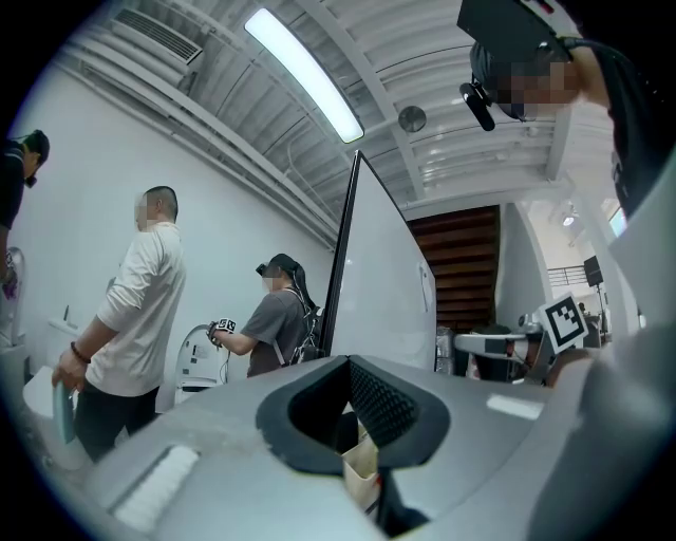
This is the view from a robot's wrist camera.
**Question:** Please estimate how far pixel x=369, y=246 lies from pixel x=432, y=188. Answer in m. Roughly is fine. Digits only.
**Answer:** 1.8

**Question:** Which has more distance from the camera: pixel x=369, y=246 or pixel x=432, y=188?
**Answer:** pixel x=432, y=188

**Question:** Which would the camera see as farther away: pixel x=462, y=271 or pixel x=224, y=278?
**Answer:** pixel x=462, y=271

**Question:** does pixel x=428, y=173 sit further than 0.8 m away from the lens
True or false?
**Answer:** True

**Question:** Which is nearer to the camera, would you say: pixel x=432, y=171 or pixel x=206, y=310?
**Answer:** pixel x=206, y=310

**Question:** Distance from pixel x=224, y=278 to pixel x=206, y=310? Answer in m. Roughly is fine. Digits only.
**Answer:** 0.4

